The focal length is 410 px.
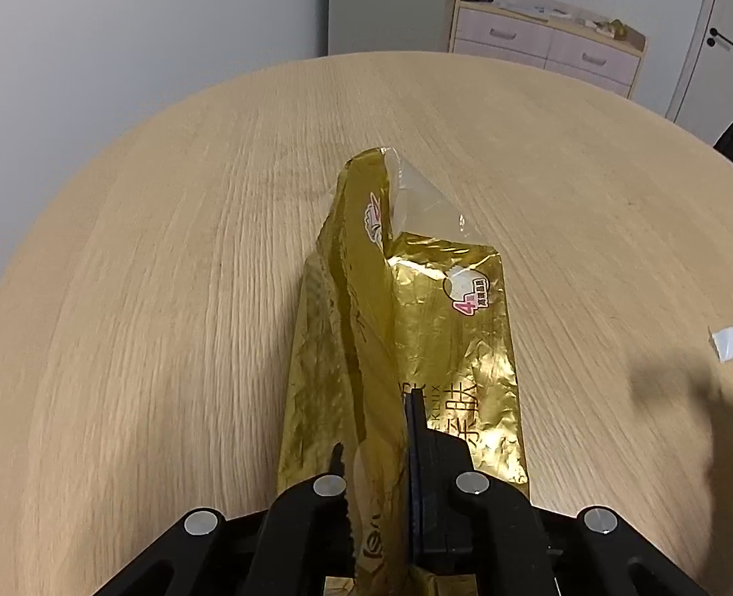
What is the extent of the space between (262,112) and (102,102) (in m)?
0.435

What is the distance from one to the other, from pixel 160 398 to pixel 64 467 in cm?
5.8

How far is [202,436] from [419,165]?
22.6 cm

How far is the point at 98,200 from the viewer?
0.848 ft

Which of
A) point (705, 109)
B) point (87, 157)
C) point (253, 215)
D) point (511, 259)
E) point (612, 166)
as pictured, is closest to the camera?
point (511, 259)

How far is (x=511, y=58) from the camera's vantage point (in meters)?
1.360

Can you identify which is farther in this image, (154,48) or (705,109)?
(705,109)

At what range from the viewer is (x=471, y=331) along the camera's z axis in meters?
0.138

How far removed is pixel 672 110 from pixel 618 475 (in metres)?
2.377

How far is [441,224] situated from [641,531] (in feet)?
0.487

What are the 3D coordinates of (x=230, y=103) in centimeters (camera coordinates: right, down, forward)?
(-14.1, -19.8, 36.9)

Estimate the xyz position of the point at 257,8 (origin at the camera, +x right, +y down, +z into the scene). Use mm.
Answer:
(-298, -755, 848)

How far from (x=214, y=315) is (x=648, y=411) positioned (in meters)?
0.210

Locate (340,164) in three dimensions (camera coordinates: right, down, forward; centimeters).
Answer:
(-1.9, -9.5, 28.0)

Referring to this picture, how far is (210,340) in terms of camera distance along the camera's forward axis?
0.177 metres

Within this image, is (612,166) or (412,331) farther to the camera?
(612,166)

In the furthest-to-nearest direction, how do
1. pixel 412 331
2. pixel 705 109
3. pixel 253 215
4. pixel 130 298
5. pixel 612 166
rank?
pixel 705 109
pixel 612 166
pixel 253 215
pixel 130 298
pixel 412 331

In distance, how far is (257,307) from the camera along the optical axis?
0.191 meters

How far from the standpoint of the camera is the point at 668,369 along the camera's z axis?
165 millimetres

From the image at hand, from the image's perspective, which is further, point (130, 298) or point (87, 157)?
point (87, 157)

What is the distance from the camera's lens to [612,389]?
160 mm

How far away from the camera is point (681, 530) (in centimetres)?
11.1

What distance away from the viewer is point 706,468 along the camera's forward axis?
127 millimetres
